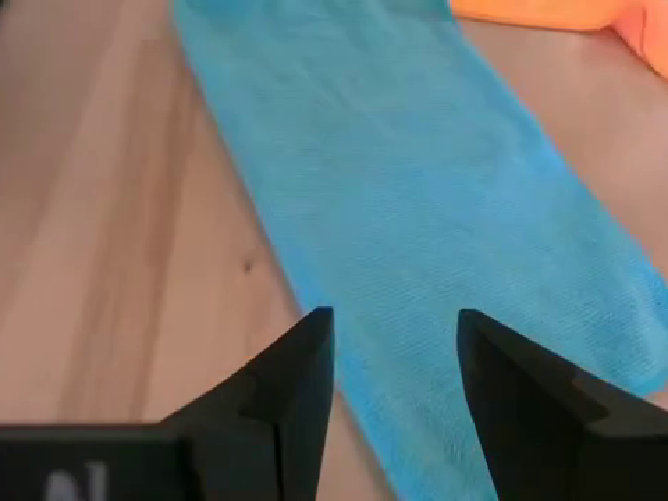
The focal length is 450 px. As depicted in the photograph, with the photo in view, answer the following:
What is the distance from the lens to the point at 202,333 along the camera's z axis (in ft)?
0.56

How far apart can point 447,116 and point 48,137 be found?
0.21m

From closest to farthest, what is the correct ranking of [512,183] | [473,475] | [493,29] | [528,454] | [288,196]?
[528,454], [473,475], [288,196], [512,183], [493,29]

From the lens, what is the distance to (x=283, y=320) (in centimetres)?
17.9

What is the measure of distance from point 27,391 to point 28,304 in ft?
0.10

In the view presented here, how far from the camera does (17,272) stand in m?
0.16

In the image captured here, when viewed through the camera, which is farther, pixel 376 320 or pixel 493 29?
pixel 493 29

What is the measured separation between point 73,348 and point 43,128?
0.325 ft

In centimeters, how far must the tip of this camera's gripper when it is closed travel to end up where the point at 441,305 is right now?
9.9

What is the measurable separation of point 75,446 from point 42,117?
8.09 inches

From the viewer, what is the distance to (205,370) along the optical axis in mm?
163

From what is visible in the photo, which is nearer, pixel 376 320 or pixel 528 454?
pixel 528 454

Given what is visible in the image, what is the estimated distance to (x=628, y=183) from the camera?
0.962ft

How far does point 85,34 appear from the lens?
0.23m

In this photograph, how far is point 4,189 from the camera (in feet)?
0.58

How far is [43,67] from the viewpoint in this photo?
21.2 centimetres

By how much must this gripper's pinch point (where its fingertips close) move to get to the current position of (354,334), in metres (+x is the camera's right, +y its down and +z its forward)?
(-0.009, 0.015, 0.076)

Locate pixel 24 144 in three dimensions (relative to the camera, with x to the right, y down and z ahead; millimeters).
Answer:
(-125, -43, 190)

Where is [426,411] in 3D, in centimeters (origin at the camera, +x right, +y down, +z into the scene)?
(3.7, 6.3, 17.5)

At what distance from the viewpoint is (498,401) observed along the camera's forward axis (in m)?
0.08

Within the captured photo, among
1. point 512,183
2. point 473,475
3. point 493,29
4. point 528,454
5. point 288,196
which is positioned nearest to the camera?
point 528,454

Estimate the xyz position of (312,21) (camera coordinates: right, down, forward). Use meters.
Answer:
(-0.013, -0.144, 0.284)

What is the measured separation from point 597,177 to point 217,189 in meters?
0.24

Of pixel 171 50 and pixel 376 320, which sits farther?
pixel 171 50

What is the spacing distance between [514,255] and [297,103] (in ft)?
0.46

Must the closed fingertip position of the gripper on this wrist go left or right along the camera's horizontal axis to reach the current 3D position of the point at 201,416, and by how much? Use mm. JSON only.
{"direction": "left", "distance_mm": 28}

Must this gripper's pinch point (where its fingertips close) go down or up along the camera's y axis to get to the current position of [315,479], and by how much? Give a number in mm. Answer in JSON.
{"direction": "down", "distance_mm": 20}
